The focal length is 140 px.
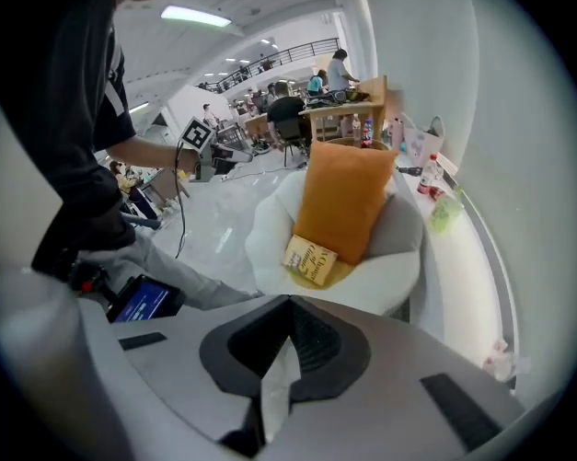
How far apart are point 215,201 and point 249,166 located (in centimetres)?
106.3

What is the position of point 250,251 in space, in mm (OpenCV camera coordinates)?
(-202, 114, 730)

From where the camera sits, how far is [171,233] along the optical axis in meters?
1.82

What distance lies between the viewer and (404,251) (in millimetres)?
463

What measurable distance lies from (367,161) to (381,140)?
1043 millimetres

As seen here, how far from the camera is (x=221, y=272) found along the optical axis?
3.631ft

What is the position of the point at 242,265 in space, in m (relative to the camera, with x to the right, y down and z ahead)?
(-0.378, 0.289, 1.101)

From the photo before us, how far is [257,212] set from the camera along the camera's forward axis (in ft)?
2.64

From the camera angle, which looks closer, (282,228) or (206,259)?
(282,228)

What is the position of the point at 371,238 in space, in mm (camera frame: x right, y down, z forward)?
(369, 38, 568)

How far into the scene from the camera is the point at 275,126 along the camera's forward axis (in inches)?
62.09

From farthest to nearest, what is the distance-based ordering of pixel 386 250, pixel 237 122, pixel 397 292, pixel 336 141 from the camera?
pixel 237 122, pixel 336 141, pixel 386 250, pixel 397 292

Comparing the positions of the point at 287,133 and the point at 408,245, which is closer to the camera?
the point at 408,245

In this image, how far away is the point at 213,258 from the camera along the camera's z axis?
1237mm

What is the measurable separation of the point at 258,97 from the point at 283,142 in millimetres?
2438

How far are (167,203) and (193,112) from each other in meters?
3.78

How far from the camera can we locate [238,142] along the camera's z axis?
359.4cm

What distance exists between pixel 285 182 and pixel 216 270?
956mm

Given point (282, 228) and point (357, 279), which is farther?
point (282, 228)

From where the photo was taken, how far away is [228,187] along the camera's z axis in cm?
212.0

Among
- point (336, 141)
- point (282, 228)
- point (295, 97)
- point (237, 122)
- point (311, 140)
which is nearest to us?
point (282, 228)

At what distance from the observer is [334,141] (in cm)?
113.9

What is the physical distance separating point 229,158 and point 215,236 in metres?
1.29
